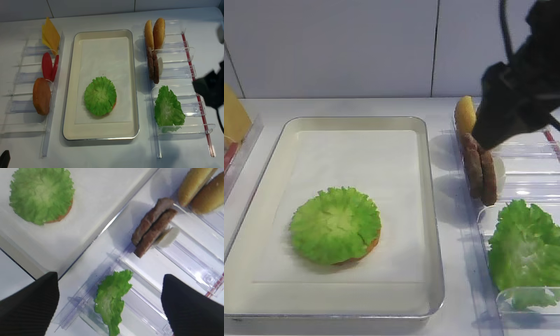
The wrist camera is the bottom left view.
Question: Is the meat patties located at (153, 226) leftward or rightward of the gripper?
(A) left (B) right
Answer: B

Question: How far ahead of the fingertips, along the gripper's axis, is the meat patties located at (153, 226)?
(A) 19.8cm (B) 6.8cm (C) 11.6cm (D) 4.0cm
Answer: C

